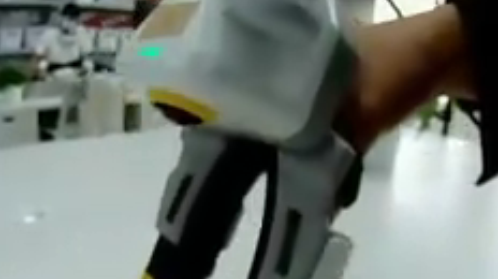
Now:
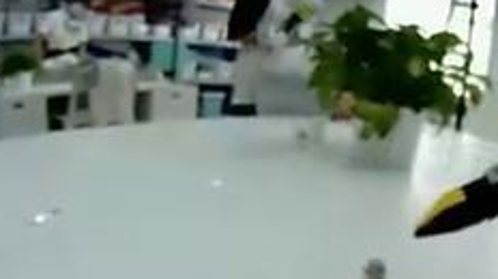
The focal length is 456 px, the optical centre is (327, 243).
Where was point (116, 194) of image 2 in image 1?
[102, 201]
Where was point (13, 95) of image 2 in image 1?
[4, 109]
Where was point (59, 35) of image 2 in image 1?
[55, 51]
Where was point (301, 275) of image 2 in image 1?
hidden
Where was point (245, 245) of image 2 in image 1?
hidden
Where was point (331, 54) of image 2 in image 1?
hidden
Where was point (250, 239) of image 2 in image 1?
hidden
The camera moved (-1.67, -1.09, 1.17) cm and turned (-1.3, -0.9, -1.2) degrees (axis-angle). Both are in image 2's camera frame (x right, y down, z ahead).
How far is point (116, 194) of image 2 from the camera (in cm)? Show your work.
Same point in image 1: (102, 201)
Lens distortion: too large to triangulate
Depth by eye ≈ 56.6 cm
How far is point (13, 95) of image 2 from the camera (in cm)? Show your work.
Same point in image 1: (4, 109)
Lens distortion: too large to triangulate
Depth by eye ≈ 211.9 cm
